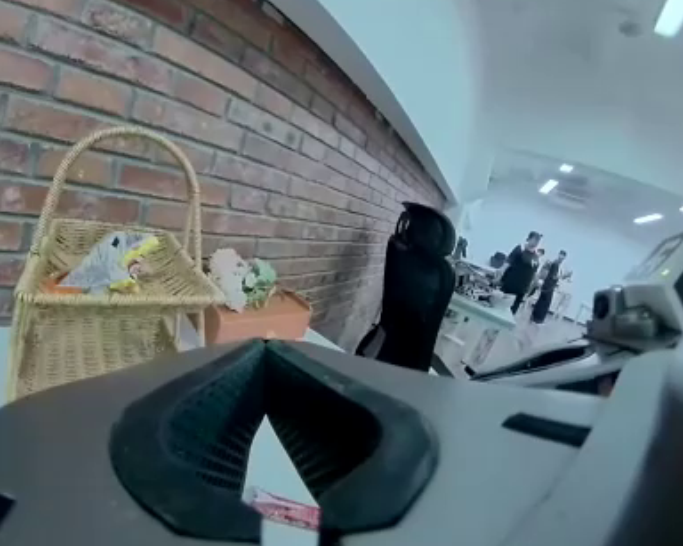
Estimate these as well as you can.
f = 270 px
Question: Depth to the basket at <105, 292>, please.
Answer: 5.7 in.

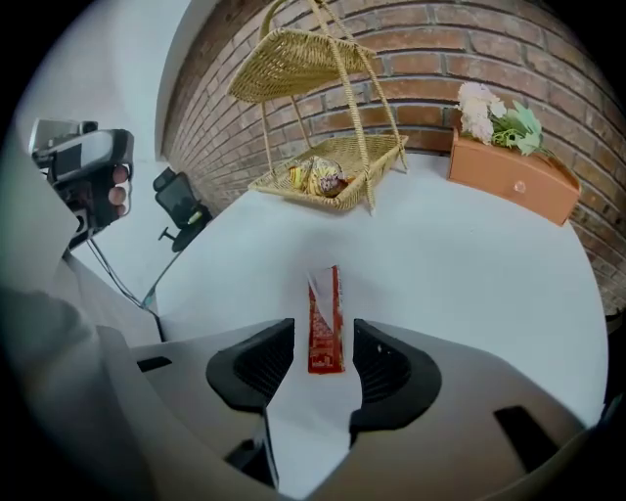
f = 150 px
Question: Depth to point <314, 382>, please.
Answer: 3.6 in.

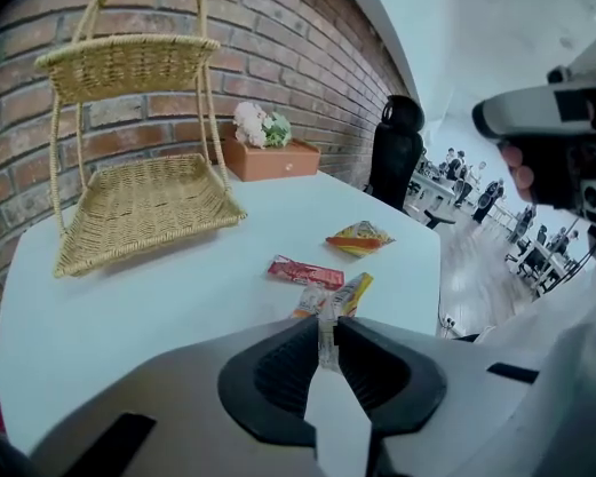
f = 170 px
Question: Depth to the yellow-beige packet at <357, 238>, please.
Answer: 9.5 in.

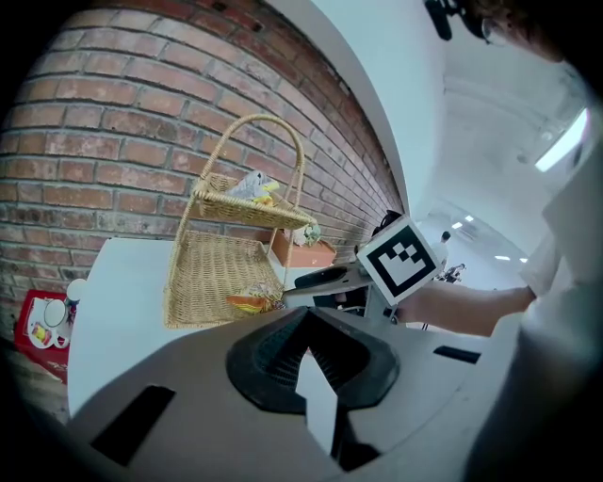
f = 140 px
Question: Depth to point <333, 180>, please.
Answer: 24.2 in.

